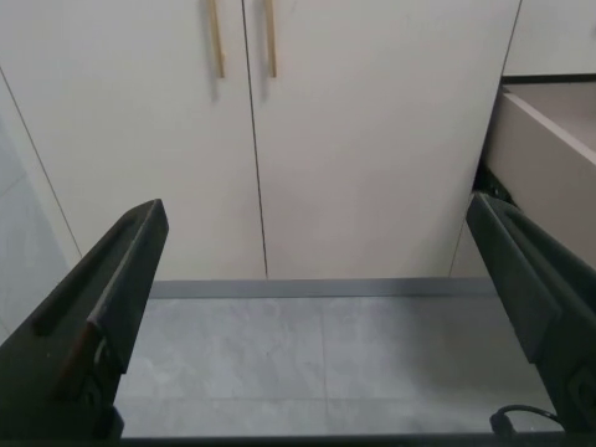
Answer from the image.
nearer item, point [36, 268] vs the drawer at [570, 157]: the drawer at [570, 157]
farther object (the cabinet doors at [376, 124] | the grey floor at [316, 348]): the grey floor
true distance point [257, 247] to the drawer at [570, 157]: 59.6 cm
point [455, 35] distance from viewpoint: 64.3 cm
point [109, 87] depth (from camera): 67.7 cm
